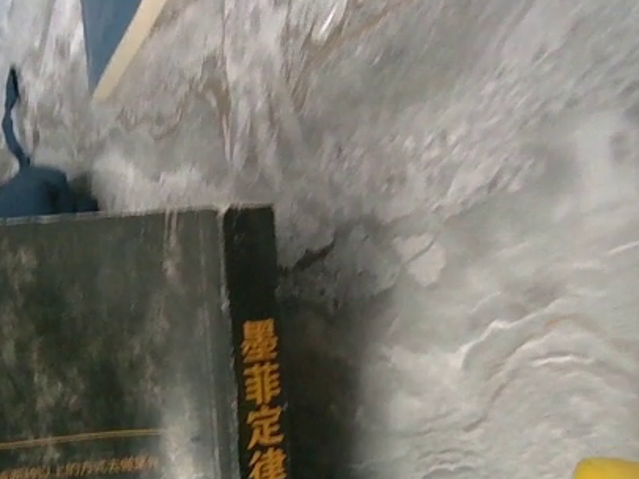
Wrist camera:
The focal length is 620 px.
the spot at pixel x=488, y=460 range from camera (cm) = 13.3
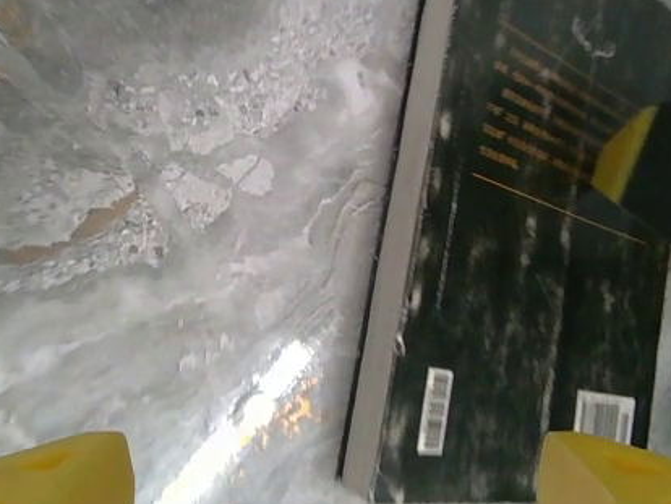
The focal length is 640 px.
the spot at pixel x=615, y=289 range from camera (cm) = 24.8
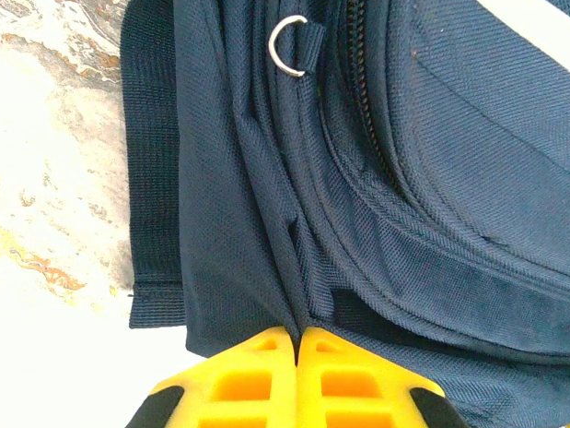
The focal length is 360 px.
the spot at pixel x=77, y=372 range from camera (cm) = 14.0
